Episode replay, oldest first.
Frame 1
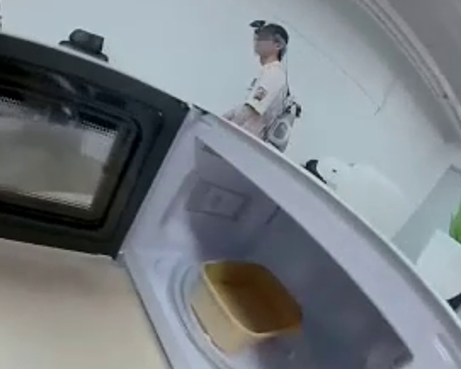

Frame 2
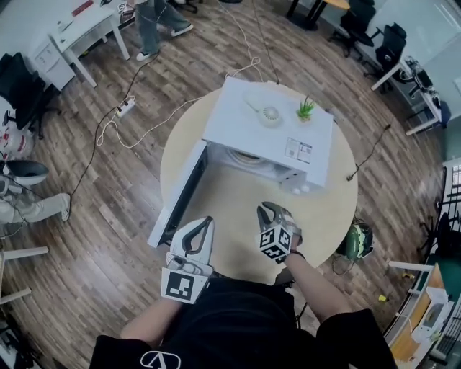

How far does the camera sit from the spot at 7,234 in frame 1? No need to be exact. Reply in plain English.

The camera is separated from the spot at 7,234 in frame 1 by 24 cm.

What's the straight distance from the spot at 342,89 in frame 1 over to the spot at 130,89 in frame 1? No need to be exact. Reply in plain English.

The spot at 130,89 in frame 1 lies at a distance from the spot at 342,89 in frame 1 of about 347 cm.

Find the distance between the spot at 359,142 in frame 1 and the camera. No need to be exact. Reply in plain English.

Relative to the camera, the spot at 359,142 in frame 1 sits at a depth of 350 cm.

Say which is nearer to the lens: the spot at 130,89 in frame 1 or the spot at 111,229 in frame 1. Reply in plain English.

Between the spot at 130,89 in frame 1 and the spot at 111,229 in frame 1, the one closer to the camera is the spot at 130,89 in frame 1.

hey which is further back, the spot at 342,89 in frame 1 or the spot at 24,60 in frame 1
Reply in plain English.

Depth comparison of the spot at 342,89 in frame 1 and the spot at 24,60 in frame 1: the farther is the spot at 342,89 in frame 1.

